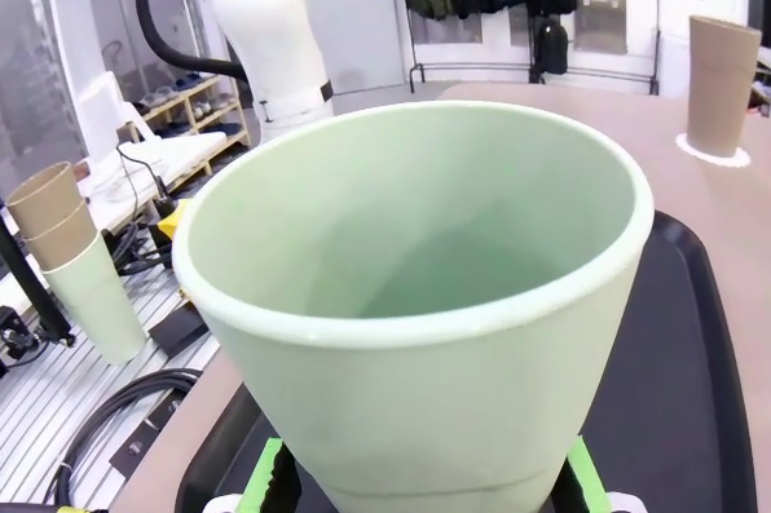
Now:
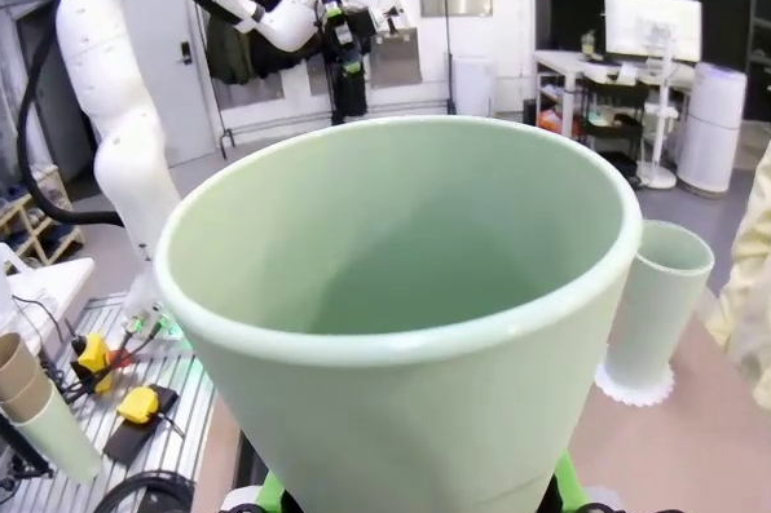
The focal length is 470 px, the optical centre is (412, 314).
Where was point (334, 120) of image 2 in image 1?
[529, 74]
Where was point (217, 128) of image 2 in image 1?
[409, 61]
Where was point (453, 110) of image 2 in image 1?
[656, 87]
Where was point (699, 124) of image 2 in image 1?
out of view
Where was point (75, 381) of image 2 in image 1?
[152, 249]
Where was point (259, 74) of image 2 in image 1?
[458, 13]
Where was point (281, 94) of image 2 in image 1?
[479, 38]
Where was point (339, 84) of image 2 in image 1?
[541, 39]
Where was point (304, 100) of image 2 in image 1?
[503, 48]
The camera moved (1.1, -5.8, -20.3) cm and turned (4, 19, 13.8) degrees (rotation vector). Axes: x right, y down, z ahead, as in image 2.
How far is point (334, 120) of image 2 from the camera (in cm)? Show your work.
Same point in image 1: (529, 74)
Lens distortion: too large to triangulate
Estimated depth ≈ 343.5 cm
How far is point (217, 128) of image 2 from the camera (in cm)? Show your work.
Same point in image 1: (409, 61)
Lens distortion: too large to triangulate
Estimated depth ≈ 341.1 cm
